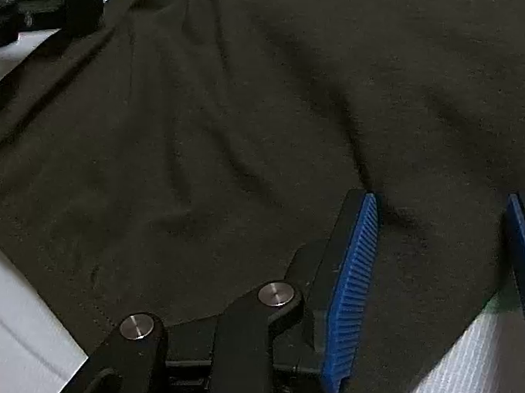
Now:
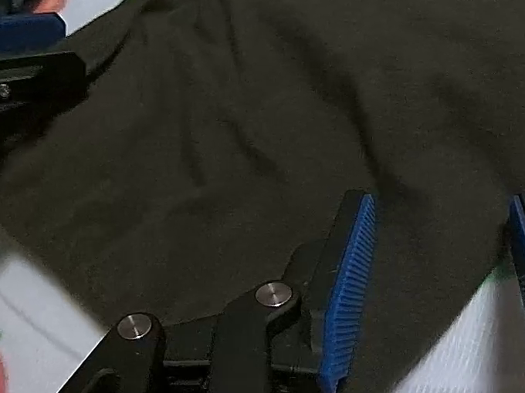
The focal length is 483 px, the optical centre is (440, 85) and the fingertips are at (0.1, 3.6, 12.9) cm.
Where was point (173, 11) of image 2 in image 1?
[161, 10]
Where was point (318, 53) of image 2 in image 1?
[309, 59]
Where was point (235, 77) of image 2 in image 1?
[223, 80]
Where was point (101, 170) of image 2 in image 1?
[95, 168]
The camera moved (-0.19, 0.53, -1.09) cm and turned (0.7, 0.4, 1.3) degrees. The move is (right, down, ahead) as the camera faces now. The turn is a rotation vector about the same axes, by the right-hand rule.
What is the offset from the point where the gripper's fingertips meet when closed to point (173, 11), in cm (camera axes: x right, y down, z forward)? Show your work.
In image 1: (161, 10)
Lens distortion: too large to triangulate
Depth ≈ 19.8 cm
Right of the camera ≈ -12.4 cm
Down from the camera ≈ -3.4 cm
Offset = (right, down, depth) - fingertips = (-12.4, -3.4, 19.8) - (0.1, 3.6, 12.9) = (-12.5, -7.0, 6.9) cm
Would the fingertips close on that exact spot? no
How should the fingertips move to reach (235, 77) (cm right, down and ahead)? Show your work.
In image 1: (223, 80)
Lens distortion: too large to triangulate
Depth ≈ 16.8 cm
Right of the camera ≈ -7.6 cm
Down from the camera ≈ -0.3 cm
Offset = (right, down, depth) - fingertips = (-7.6, -0.3, 16.8) - (0.1, 3.6, 12.9) = (-7.7, -3.9, 3.9) cm
Would the fingertips close on that exact spot? no
